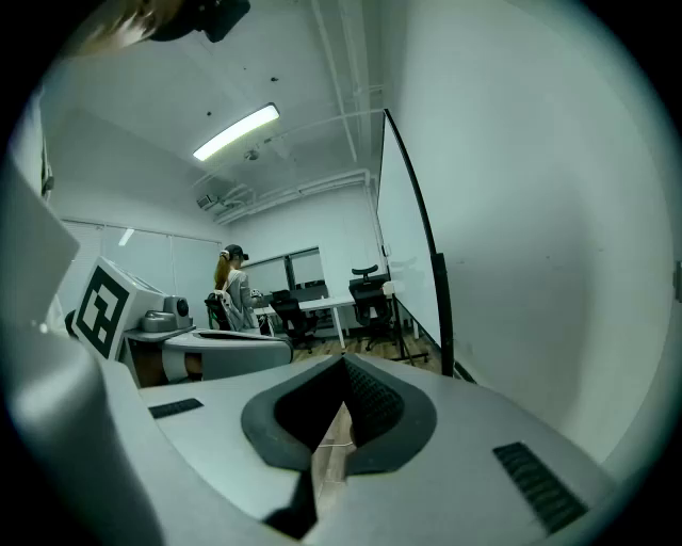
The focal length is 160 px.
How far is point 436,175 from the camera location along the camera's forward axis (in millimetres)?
1140

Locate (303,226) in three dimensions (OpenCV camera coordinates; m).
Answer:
(-0.800, -0.926, 3.123)

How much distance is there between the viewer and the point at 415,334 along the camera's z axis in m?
2.133

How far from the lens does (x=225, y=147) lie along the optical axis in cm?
166.3

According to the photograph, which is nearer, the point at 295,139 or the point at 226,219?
the point at 295,139

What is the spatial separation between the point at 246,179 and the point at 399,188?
3578 mm

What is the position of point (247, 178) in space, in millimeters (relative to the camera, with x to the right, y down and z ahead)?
(-2013, -1990, 2838)

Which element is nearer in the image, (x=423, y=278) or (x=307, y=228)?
(x=423, y=278)

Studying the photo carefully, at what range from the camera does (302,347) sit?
2.620m

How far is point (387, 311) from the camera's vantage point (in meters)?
2.116

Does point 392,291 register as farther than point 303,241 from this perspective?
No

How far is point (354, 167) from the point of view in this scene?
2.772 metres

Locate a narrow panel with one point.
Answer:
(405, 246)

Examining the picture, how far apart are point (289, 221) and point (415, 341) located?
3.142m

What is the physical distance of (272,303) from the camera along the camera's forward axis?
2343 mm

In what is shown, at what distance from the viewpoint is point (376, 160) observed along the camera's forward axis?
2820 mm

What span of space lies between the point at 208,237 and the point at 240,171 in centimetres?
156.4

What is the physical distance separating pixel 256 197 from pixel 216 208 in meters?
1.092
